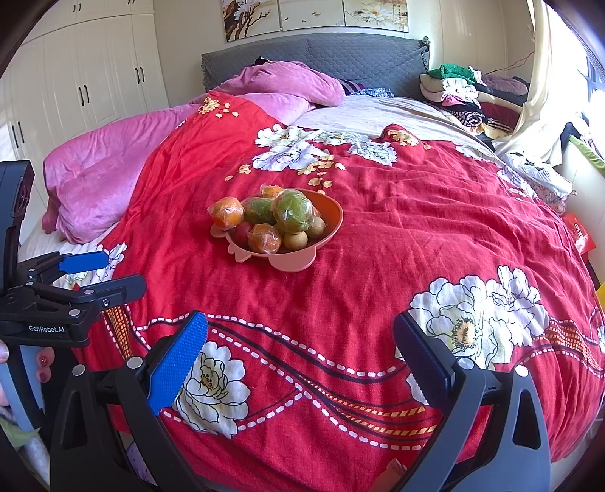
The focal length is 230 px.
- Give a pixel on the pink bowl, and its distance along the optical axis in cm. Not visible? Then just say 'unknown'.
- 332,223, 26.7 cm
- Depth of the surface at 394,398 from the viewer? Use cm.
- About 13.6 cm.
